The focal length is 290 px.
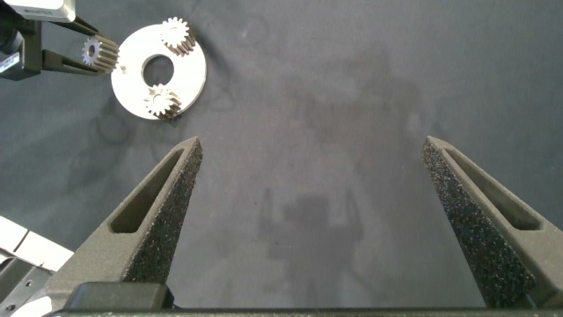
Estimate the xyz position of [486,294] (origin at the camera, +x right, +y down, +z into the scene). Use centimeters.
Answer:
(5.9, 4.0, 8.4)

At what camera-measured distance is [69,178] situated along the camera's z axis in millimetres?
405

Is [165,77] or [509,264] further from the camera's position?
[165,77]

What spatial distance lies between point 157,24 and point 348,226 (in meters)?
0.40

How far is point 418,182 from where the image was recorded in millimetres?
365

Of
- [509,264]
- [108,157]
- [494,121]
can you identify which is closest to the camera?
[509,264]

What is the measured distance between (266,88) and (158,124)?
0.527 feet

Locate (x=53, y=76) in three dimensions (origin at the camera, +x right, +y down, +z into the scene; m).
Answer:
(-0.346, -0.124, 0.422)

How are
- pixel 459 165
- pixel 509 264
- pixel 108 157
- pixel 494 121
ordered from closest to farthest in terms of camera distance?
1. pixel 509 264
2. pixel 459 165
3. pixel 494 121
4. pixel 108 157

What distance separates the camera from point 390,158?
0.37m

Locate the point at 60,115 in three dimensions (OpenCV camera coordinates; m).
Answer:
(-0.330, -0.064, 0.415)

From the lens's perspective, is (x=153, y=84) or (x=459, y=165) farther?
(x=153, y=84)

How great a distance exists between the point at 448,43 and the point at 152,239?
16.93 inches

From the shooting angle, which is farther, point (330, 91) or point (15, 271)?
point (15, 271)

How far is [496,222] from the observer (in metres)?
0.08

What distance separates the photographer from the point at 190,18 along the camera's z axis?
1.351 ft

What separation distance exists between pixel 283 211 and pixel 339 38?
24.8 centimetres

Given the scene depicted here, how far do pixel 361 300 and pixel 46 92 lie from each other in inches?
20.94

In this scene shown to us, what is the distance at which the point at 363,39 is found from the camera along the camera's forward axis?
15.28 inches

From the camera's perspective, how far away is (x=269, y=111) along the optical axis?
39.0 centimetres

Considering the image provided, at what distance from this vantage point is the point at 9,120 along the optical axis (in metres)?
0.42

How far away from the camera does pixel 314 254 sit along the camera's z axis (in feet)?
1.20

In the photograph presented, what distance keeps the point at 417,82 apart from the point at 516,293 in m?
0.35
